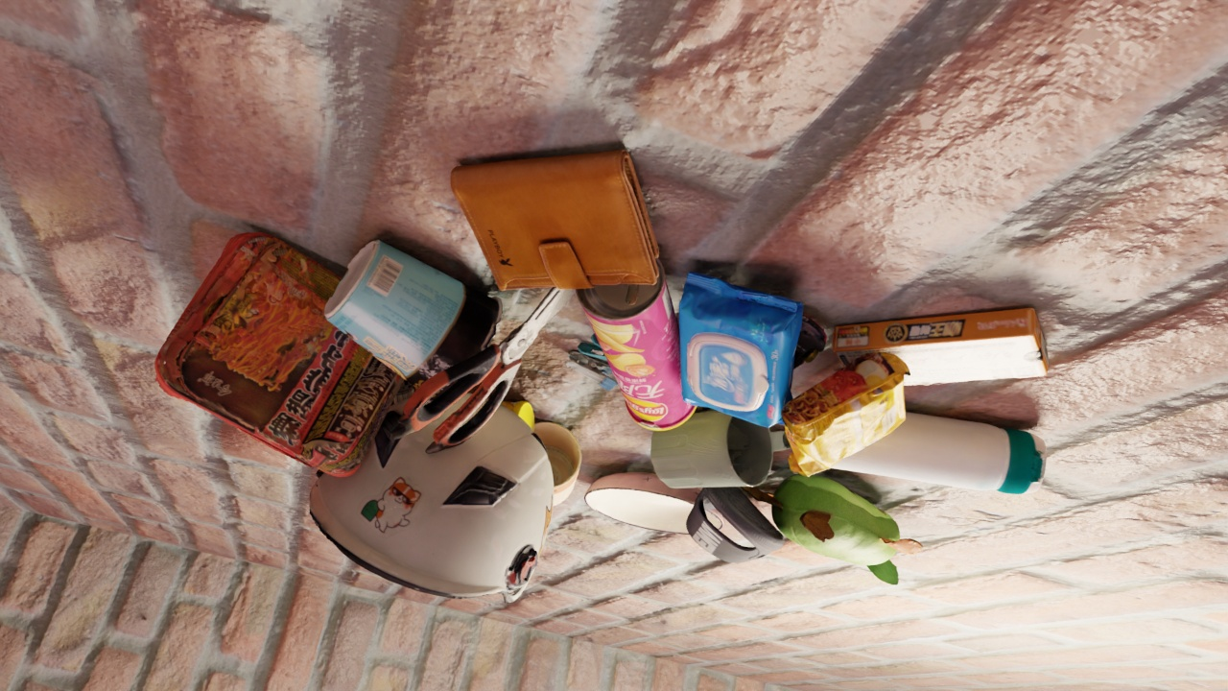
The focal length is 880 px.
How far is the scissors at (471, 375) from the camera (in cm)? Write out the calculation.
Opposite edges: (375, 440), (568, 298)
Actual size across the view ≈ 19.3 cm
Size in pixels = √((568 − 375)² + (440 − 298)²) = 240 px
Depth = focal length × actual size ÷ size in pixels = 880 × 19.3 ÷ 240 = 70.8 cm
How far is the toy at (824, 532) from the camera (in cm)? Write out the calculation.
Opposite edges: (747, 491), (894, 564)
Actual size across the view ≈ 19.7 cm
Size in pixels = √((894 − 747)² + (564 − 491)²) = 164 px
Depth = focal length × actual size ÷ size in pixels = 880 × 19.7 ÷ 164 = 105.7 cm
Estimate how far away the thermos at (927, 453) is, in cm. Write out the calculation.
Opposite edges: (846, 457), (1038, 486)
Actual size across the view ≈ 18.7 cm
Size in pixels = √((1038 − 846)² + (486 − 457)²) = 194 px
Depth = focal length × actual size ÷ size in pixels = 880 × 18.7 ÷ 194 = 84.8 cm
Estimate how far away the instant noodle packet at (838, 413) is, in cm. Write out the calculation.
Opposite edges: (787, 441), (908, 370)
Actual size across the view ≈ 11.9 cm
Size in pixels = √((908 − 787)² + (441 − 370)²) = 140 px
Depth = focal length × actual size ÷ size in pixels = 880 × 11.9 ÷ 140 = 74.8 cm
